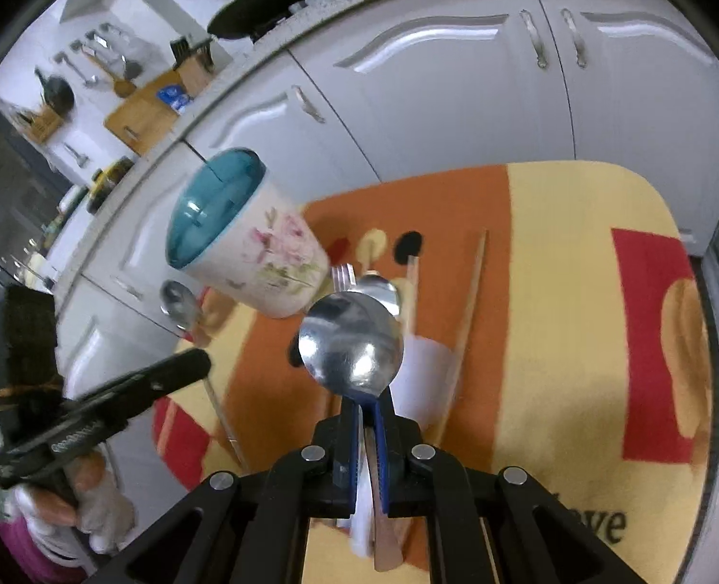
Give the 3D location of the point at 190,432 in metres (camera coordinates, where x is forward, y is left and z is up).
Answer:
(0.269, 0.195, -0.156)

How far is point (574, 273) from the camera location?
162mm

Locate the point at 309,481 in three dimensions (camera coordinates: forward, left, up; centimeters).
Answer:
(6.8, 1.4, -5.1)

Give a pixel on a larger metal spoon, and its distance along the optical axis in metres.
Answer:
(351,343), 0.108 metres

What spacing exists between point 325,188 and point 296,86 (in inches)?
11.97

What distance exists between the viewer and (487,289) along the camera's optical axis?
0.629 feet

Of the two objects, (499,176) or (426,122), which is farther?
(426,122)

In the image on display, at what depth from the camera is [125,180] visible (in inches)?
20.53

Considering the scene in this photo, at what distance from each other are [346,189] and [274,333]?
1.778ft

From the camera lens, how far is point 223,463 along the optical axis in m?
0.221

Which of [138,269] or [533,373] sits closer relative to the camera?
[533,373]

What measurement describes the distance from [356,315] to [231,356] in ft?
0.795

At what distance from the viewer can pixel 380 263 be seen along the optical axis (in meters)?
0.257

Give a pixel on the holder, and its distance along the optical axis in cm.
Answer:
(260, 263), 22.2 cm

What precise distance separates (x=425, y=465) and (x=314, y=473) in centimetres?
3.1

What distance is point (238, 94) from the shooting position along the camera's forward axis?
0.515m

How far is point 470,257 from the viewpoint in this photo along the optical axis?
0.214m

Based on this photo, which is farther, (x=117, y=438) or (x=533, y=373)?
(x=117, y=438)

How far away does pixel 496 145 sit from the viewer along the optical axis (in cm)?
47.4
